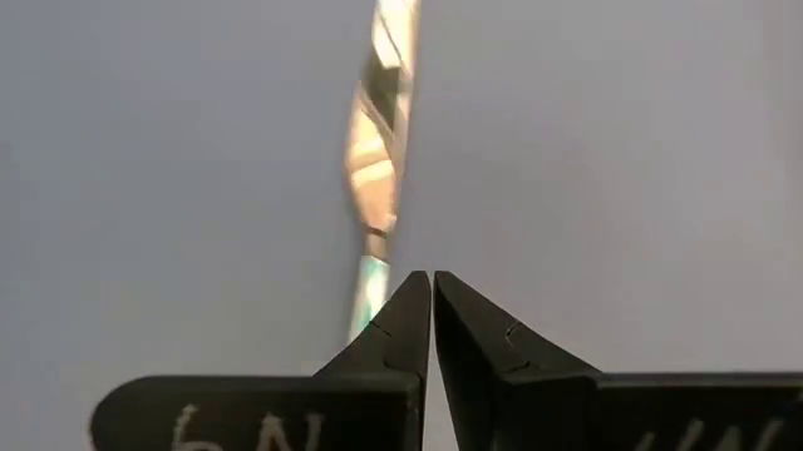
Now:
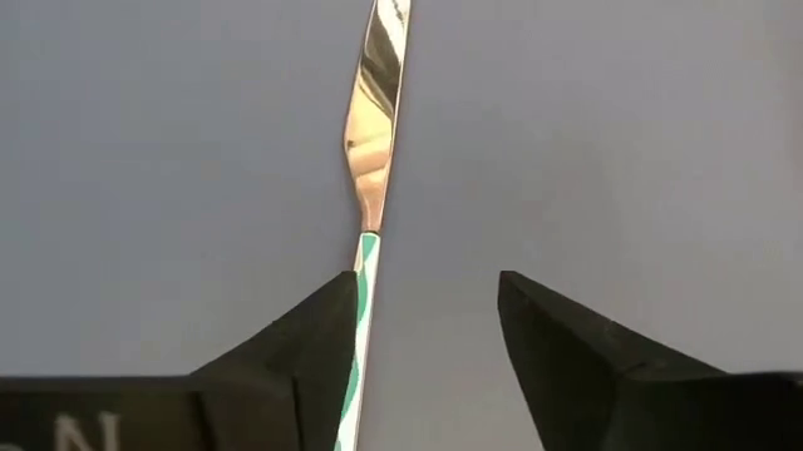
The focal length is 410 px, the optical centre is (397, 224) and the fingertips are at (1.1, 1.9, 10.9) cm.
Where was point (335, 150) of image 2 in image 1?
[337, 162]
